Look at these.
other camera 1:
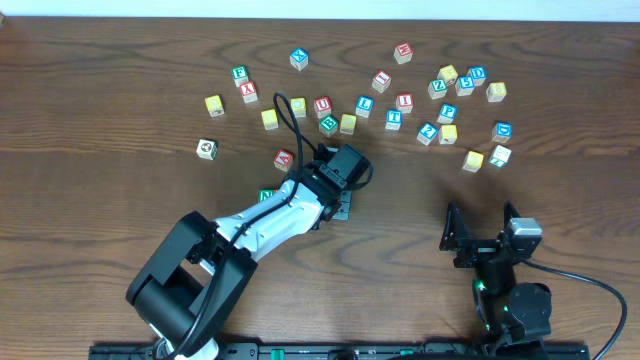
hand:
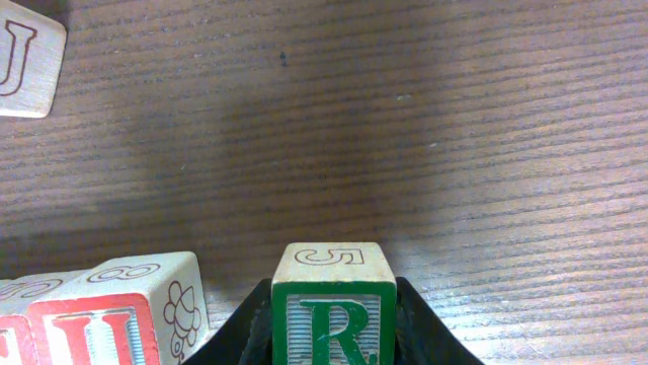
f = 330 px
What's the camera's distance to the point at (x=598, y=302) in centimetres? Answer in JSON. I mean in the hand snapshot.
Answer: {"result_cm": 11.0}
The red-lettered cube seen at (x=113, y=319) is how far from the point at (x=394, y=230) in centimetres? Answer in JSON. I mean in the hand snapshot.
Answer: {"result_cm": 8.1}
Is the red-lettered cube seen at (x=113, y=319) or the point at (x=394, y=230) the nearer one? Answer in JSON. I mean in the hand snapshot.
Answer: {"result": "red-lettered cube seen at (x=113, y=319)"}
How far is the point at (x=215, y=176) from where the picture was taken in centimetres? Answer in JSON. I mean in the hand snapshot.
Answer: {"result_cm": 10.5}
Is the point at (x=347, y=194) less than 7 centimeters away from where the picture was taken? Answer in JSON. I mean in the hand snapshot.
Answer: {"result": false}
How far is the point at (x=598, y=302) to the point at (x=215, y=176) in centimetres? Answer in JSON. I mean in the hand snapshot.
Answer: {"result_cm": 13.4}
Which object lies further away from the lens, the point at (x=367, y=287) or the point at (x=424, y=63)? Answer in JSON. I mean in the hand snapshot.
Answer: {"result": "point at (x=424, y=63)"}
